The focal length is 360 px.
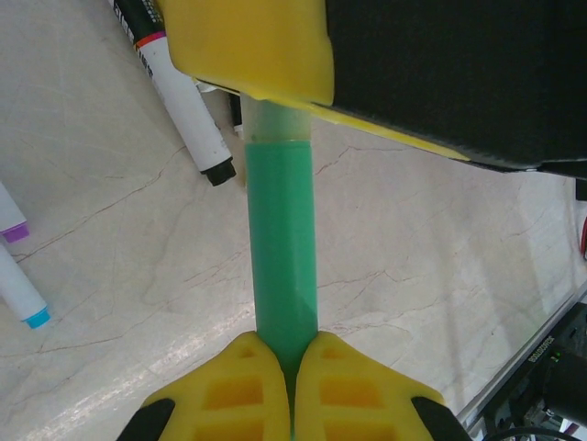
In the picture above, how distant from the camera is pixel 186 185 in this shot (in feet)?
0.55

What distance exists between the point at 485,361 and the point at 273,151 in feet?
1.10

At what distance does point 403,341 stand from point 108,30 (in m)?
0.25

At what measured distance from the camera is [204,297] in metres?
0.18

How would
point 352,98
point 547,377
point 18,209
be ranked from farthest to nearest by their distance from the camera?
point 547,377
point 18,209
point 352,98

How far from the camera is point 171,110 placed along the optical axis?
0.500ft

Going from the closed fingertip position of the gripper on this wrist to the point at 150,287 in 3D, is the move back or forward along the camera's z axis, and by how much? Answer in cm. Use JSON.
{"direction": "forward", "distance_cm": 7.2}

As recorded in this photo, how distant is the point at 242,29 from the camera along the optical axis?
0.174 ft

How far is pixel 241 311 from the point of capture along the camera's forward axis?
0.19m

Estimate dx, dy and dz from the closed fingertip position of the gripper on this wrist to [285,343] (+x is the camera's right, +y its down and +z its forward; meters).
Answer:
(-0.001, -0.008, -0.011)

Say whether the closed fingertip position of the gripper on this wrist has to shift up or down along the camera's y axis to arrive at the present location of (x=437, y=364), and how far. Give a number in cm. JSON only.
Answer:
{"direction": "down", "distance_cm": 7.8}

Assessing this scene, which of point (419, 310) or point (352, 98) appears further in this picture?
point (419, 310)

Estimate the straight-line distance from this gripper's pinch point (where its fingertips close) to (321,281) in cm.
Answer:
12.4

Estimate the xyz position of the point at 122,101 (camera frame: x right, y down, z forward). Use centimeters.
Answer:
(-7.0, -5.1, 15.2)

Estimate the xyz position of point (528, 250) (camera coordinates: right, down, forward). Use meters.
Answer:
(0.231, 0.027, 0.343)

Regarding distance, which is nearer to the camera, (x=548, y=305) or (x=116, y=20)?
(x=116, y=20)

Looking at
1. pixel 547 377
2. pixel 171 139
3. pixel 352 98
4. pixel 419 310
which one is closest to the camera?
pixel 352 98

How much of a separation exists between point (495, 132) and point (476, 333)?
0.31 m

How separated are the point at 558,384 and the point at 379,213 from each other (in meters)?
0.28

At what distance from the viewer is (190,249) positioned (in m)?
0.17

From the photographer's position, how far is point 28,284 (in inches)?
5.42

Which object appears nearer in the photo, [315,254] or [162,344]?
[315,254]

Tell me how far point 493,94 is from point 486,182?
0.28 m

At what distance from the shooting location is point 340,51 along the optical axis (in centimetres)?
4.6

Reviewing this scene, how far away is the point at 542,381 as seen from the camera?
353 mm

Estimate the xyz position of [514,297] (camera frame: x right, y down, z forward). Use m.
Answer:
(0.213, 0.071, 0.336)

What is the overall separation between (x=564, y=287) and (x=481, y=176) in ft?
0.68
